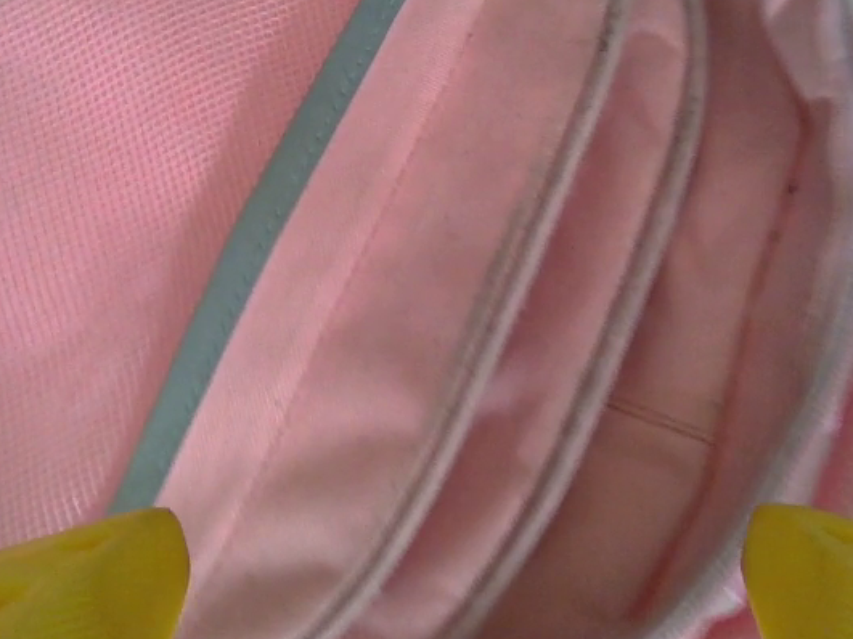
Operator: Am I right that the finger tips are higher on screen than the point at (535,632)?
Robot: Yes.
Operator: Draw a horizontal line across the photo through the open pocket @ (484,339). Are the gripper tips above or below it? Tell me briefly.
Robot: In the photo, the gripper tips are below the open pocket @ (484,339).
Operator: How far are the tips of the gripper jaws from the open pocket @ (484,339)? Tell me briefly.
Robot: Distance from the claw tips to the open pocket @ (484,339) is estimated at 4 centimetres.
